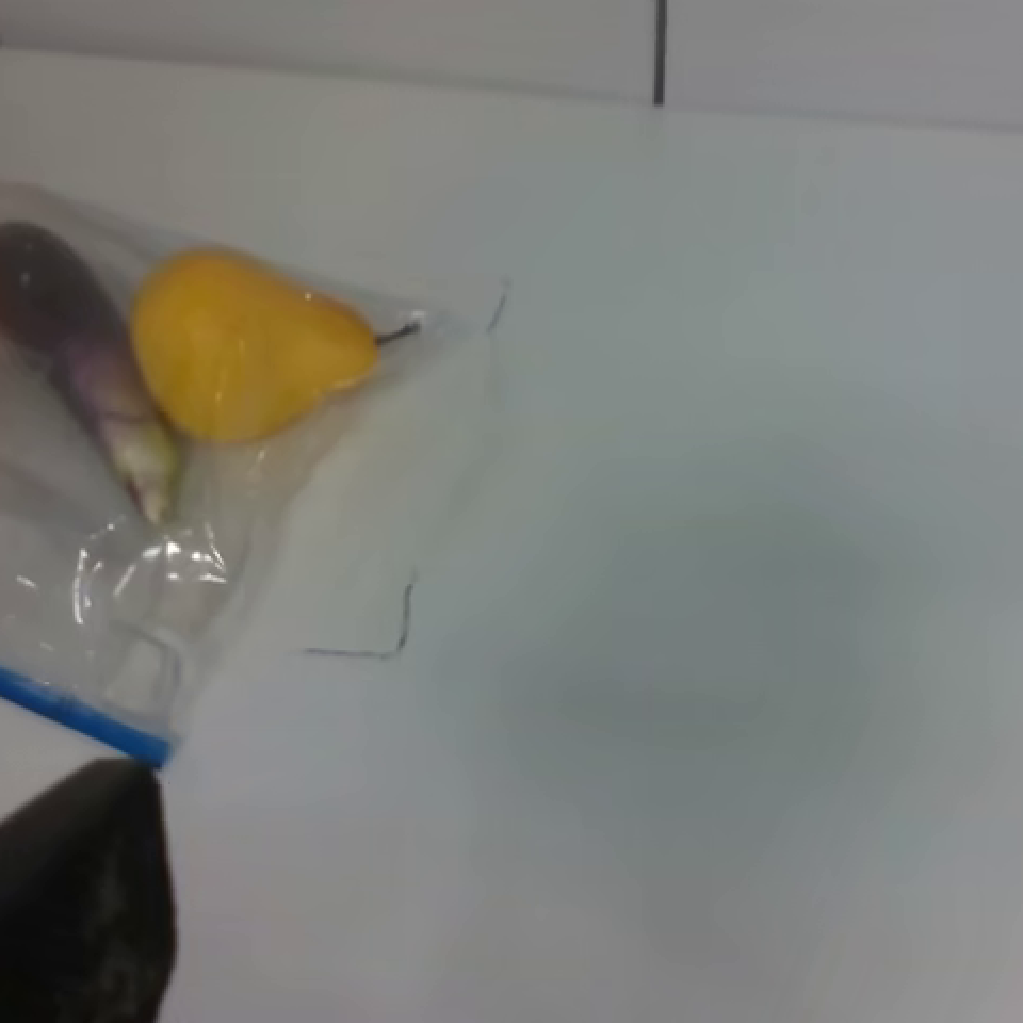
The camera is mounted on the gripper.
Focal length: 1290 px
With the camera turning leftward, would whatever is at the centre of the current view leave the shot later or earlier than the yellow fruit at column 239, row 346?
earlier
Which of the image's two halves, right or left, should you print if you want the yellow fruit at column 239, row 346 out of the print?
right
